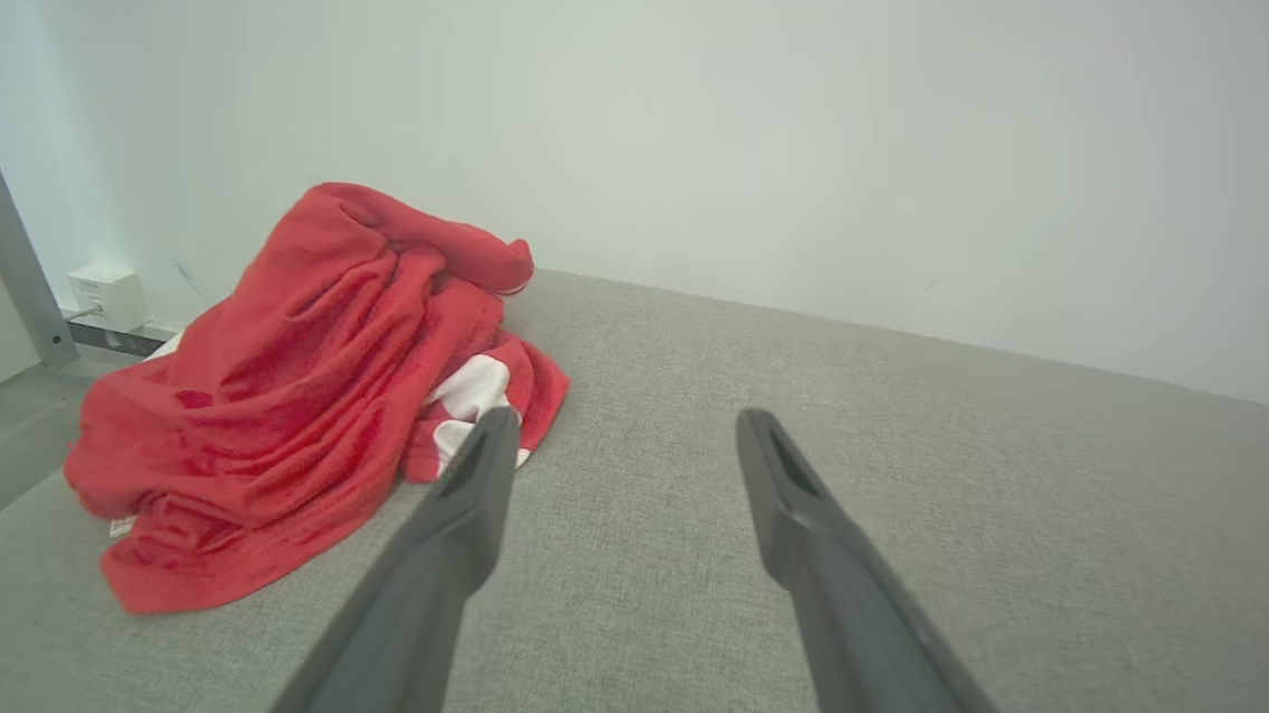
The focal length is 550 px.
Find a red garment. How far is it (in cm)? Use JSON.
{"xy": [253, 433], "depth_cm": 23.1}
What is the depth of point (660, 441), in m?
0.296
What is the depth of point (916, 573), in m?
0.239
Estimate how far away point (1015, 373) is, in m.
0.413
